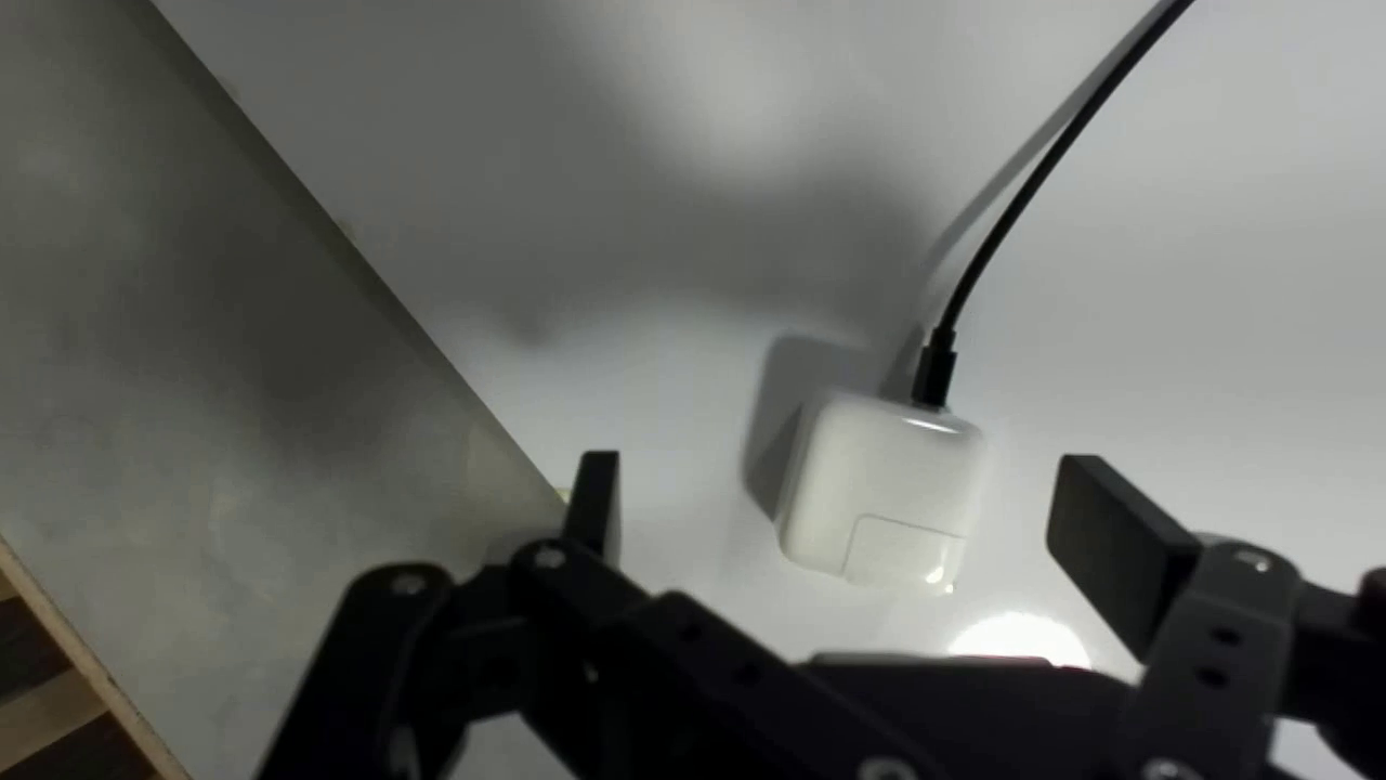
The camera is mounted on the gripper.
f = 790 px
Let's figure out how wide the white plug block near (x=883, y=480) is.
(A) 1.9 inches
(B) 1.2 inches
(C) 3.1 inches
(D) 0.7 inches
(A) 1.9 inches
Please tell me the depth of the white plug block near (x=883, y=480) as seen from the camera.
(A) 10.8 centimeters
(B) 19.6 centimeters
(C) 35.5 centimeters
(B) 19.6 centimeters
